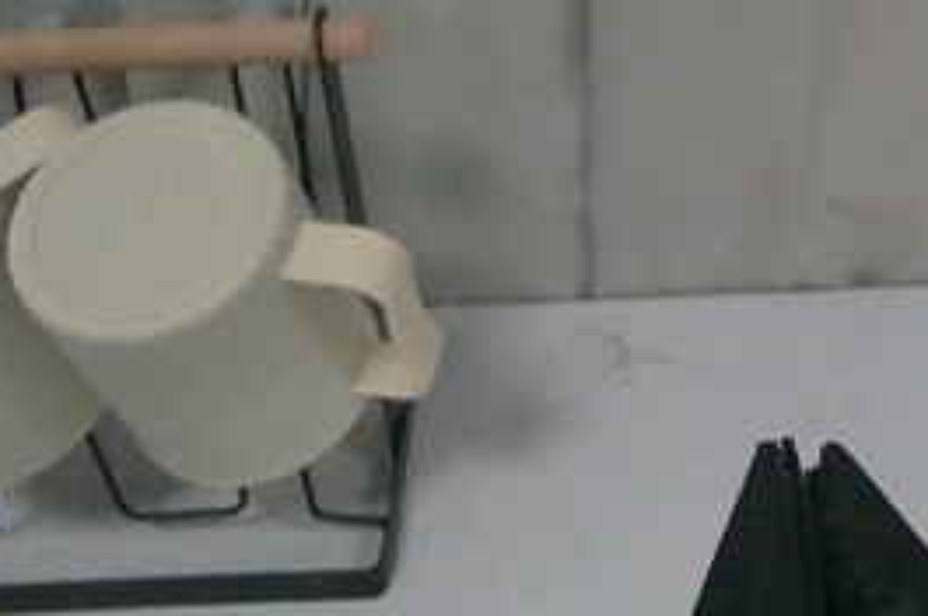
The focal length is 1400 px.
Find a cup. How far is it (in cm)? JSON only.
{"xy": [176, 264], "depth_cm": 35.8}
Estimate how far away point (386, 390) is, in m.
0.423
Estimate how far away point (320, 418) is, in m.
0.416
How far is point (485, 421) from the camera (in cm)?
52.9
